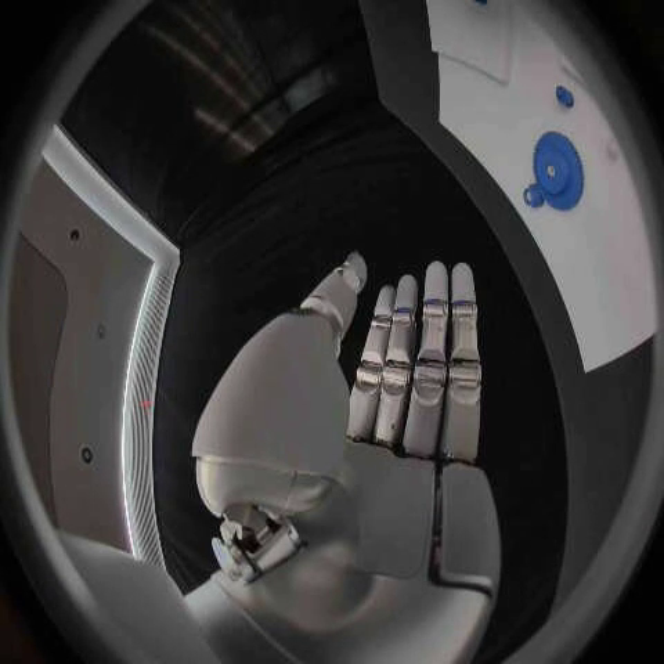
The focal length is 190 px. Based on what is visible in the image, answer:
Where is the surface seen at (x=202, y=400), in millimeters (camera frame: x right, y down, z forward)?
(-673, 275, 791)

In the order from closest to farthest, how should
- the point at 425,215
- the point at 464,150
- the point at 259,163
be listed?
the point at 464,150, the point at 425,215, the point at 259,163

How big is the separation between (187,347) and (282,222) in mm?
808

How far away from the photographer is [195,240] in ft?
3.86

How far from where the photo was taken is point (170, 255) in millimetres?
1106

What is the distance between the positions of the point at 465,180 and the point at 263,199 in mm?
1098

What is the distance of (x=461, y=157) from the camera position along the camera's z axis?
0.21m

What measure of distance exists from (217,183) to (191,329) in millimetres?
771

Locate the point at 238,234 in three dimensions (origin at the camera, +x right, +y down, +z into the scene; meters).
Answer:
(-0.581, -0.470, 0.985)

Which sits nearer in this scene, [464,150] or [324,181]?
[464,150]

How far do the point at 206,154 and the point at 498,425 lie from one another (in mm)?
1596

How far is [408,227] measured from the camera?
0.68 m

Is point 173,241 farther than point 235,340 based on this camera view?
Yes

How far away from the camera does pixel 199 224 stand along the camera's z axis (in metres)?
1.11

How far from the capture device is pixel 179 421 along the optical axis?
825 millimetres

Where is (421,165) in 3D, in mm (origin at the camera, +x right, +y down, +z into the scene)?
(414, -651, 727)

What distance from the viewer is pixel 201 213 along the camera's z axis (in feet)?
3.45

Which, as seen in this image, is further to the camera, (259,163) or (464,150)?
(259,163)

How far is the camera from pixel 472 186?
0.727 ft

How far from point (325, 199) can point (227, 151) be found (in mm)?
683

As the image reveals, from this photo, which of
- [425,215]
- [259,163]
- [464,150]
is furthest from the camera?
[259,163]

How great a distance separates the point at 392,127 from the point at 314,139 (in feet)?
1.56

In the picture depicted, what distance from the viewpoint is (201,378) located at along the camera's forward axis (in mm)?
828
